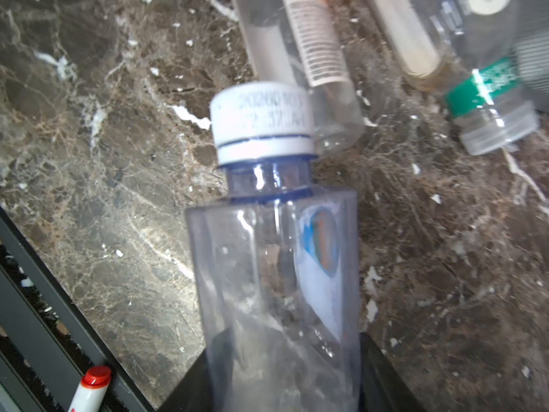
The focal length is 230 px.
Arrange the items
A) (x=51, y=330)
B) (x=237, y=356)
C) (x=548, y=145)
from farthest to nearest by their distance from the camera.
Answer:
(x=548, y=145) → (x=51, y=330) → (x=237, y=356)

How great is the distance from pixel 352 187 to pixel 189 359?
0.549ft

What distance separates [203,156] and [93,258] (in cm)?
10.1

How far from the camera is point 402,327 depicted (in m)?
0.17

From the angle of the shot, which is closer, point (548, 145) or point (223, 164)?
point (223, 164)

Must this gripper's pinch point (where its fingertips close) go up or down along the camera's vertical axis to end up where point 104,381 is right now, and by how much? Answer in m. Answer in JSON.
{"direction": "down", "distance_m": 0.051}

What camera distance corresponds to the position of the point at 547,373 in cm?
17.0

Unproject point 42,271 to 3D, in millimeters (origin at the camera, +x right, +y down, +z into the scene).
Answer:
(-159, 42, 169)

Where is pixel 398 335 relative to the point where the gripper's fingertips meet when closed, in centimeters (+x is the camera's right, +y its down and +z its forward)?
(9.1, 4.1, 7.7)

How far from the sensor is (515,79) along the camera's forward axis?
0.14 meters

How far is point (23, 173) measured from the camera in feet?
0.57

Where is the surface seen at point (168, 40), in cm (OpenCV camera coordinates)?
(-8.0, -11.8, 18.6)

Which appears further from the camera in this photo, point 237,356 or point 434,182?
point 434,182

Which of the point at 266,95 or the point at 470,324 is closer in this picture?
the point at 266,95

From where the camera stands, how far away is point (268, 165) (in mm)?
65

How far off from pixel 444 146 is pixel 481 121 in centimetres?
3.8

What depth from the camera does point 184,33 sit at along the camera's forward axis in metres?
0.19

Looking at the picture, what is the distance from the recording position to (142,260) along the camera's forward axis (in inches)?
6.70

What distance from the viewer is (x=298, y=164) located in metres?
0.07

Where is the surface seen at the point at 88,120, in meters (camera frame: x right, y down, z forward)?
(-0.134, -0.058, 0.179)

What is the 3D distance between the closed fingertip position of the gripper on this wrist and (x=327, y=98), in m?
0.12

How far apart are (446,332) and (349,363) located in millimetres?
165

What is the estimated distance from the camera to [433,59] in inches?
7.47

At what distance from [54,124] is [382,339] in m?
0.28

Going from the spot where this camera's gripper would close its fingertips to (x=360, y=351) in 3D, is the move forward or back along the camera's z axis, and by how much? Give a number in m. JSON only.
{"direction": "back", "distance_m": 0.020}

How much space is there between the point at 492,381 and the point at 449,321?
0.06 meters

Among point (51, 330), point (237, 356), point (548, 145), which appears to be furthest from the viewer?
point (548, 145)
